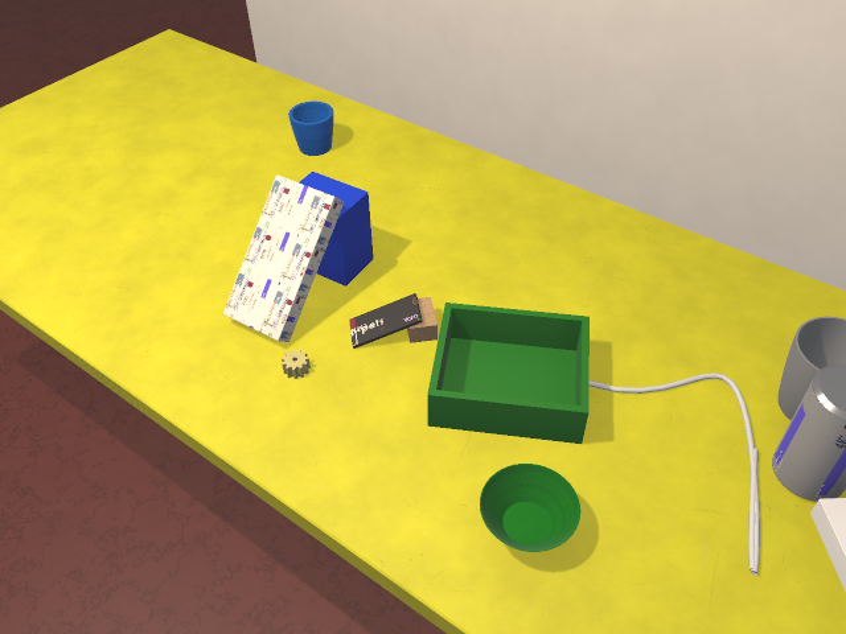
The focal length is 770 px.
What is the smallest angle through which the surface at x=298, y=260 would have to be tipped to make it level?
44°

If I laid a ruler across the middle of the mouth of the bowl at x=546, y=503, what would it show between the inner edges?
8.5 cm

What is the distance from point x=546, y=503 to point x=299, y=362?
29.4 cm

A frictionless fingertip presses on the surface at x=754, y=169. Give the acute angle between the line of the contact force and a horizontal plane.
0°

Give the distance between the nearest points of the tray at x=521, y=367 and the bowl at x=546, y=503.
5.2 cm

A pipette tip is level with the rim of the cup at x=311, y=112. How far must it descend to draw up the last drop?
5.4 cm

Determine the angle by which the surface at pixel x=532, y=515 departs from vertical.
90°

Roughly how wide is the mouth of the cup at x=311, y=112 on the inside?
5.4 cm

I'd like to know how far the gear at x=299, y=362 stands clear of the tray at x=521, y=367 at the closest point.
13.6 cm

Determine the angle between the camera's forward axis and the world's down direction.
45°

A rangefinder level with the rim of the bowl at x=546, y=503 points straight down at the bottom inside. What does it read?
2.9 cm

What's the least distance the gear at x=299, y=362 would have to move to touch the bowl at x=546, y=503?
23.9 cm

